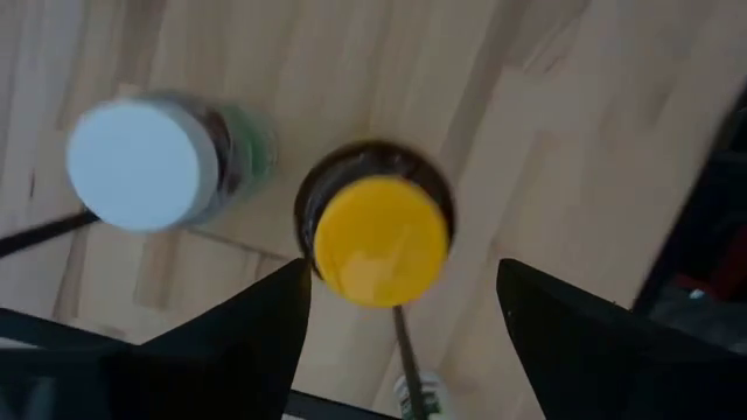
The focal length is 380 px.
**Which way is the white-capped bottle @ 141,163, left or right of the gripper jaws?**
left

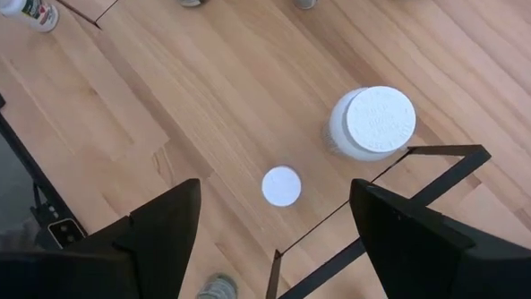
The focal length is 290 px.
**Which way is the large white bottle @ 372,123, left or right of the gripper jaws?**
right

